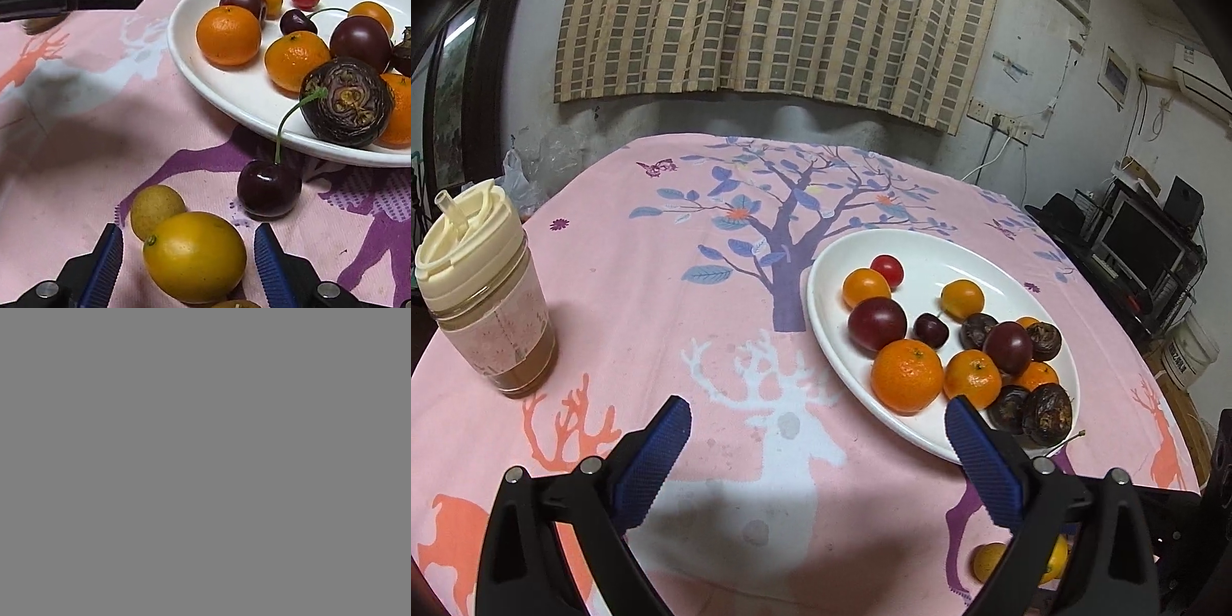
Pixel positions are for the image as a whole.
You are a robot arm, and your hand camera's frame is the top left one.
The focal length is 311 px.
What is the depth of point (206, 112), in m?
0.195
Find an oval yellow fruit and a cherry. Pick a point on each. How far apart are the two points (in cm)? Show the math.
Oval yellow fruit: at (194, 256), depth: about 10.5 cm
Cherry: at (269, 188), depth: about 13.3 cm
Offset across the image: about 3.9 cm
Depth offset = 13.3 - 10.5 = 2.8 cm
Distance = sqrt(offset across the image^2 + depth offset^2) = sqrt(3.9^2 + 2.8^2) = 4.8 cm
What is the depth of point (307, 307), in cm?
7.2
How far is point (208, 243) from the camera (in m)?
0.106
